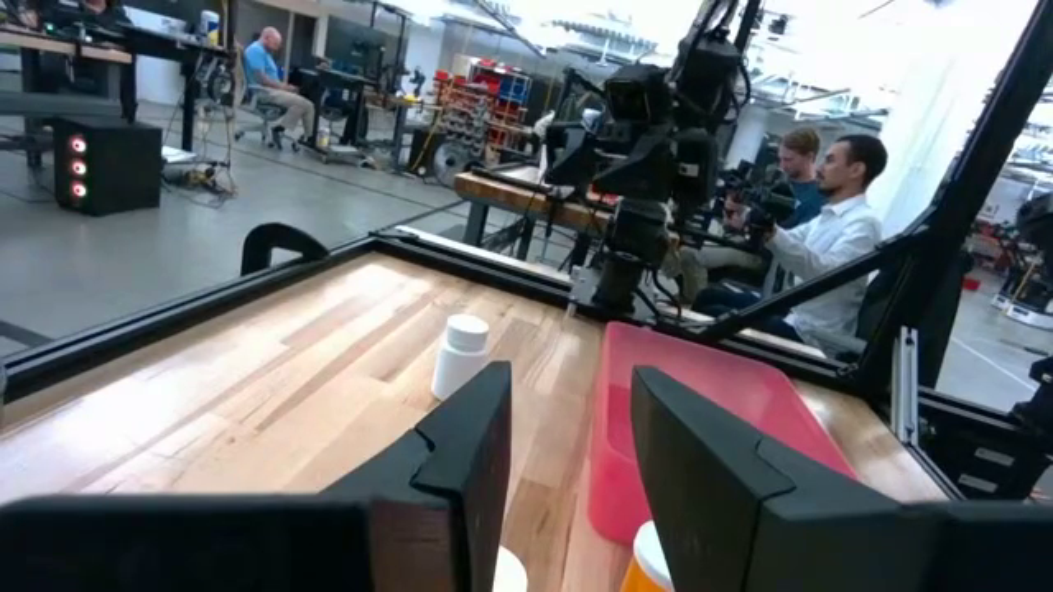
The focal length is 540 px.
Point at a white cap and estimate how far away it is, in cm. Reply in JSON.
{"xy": [466, 328], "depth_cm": 45.3}
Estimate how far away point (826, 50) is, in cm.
407.0
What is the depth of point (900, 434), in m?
0.623
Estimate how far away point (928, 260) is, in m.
0.658
